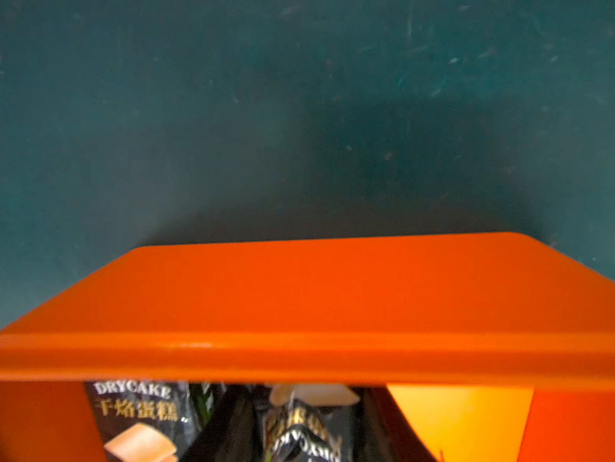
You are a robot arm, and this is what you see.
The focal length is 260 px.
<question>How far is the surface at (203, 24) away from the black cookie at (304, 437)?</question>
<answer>12.0 centimetres</answer>
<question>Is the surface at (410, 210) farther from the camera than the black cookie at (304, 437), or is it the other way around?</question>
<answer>The surface at (410, 210)</answer>
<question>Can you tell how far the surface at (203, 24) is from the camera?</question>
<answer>8.2 centimetres</answer>
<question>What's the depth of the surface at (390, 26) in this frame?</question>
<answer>7.7 centimetres</answer>
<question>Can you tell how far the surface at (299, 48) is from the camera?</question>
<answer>8.1 centimetres</answer>
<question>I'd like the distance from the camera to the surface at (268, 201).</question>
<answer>9.8 centimetres</answer>
